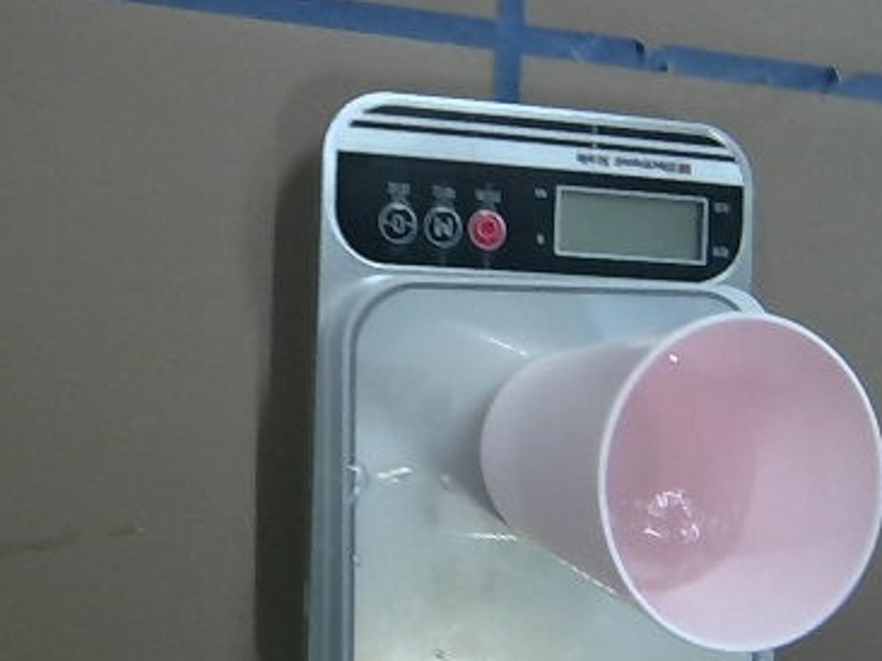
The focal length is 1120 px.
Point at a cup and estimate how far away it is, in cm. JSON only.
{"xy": [697, 466], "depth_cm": 31.5}
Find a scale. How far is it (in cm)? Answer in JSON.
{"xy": [500, 237], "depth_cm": 35.0}
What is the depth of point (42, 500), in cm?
33.5
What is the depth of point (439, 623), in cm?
33.2
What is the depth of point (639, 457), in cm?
32.5
